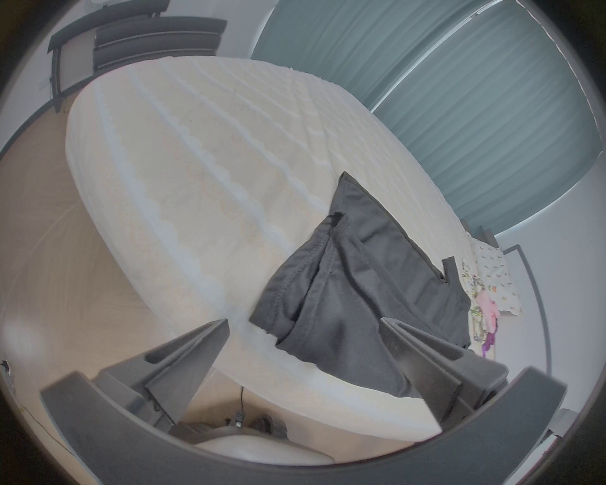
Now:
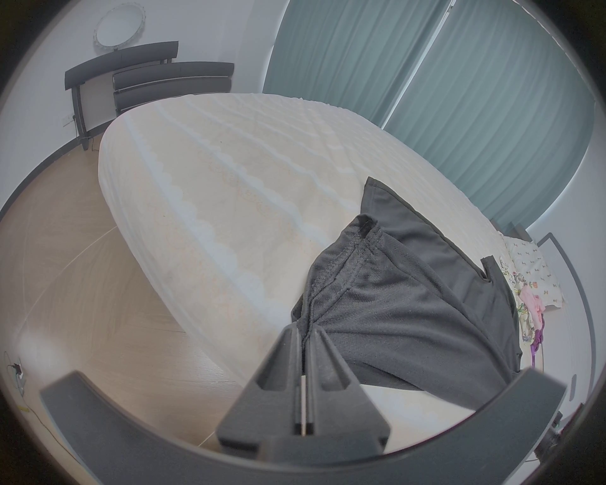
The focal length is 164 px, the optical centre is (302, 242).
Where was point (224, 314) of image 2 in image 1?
[190, 315]
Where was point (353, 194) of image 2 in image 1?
[324, 191]
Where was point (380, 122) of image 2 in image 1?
[371, 104]
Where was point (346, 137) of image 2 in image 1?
[330, 120]
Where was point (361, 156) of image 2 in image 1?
[342, 144]
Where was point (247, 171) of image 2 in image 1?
[215, 160]
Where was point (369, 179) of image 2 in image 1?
[344, 174]
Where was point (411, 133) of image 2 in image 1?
[401, 121]
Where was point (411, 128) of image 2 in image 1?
[401, 117]
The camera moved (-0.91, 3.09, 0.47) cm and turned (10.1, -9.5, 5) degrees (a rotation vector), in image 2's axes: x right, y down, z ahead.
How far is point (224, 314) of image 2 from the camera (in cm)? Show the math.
In image 1: (190, 315)
Lens distortion: too large to triangulate
Depth ≈ 9.7 cm
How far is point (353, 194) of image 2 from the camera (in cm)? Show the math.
In image 1: (324, 191)
Lens distortion: small
Corrected for the turn = (324, 191) rotated by (-10.1, 9.5, -5) degrees = (348, 217)
Disparity in y = 217 - 194 = 23 px
Pixels from centre = 217 - 242 = -25 px
Depth = (focal length * move down - pixels from centre * move ahead) / disparity = (164 * 3.09 - (-25) * 0.47) / 23 = (506.76 - (-11.75)) / 23 = 518.51 / 23 = 22.5 cm
